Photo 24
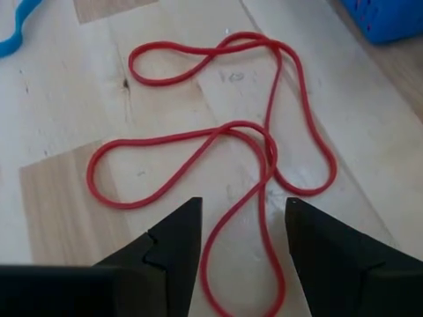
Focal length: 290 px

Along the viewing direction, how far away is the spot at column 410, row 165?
About 12.2 cm
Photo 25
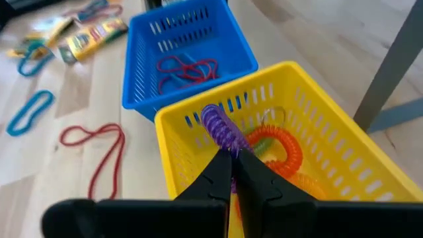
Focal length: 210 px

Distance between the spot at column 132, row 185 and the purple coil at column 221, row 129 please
About 12.9 cm
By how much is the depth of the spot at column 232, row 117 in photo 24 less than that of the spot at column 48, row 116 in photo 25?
14.0 cm
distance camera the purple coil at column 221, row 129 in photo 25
About 10.4 cm
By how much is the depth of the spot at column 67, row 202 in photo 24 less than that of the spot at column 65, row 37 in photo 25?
27.3 cm
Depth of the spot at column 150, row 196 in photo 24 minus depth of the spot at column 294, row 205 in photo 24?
About 2.3 cm
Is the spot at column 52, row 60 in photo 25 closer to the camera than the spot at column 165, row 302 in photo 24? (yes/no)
No
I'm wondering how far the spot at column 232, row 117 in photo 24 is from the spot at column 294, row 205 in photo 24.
About 5.5 cm
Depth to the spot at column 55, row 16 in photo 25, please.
About 46.5 cm
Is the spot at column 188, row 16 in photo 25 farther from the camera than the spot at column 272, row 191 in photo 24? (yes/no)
Yes
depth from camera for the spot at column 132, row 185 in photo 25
About 19.3 cm
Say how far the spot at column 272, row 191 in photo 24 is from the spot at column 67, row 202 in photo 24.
About 8.6 cm
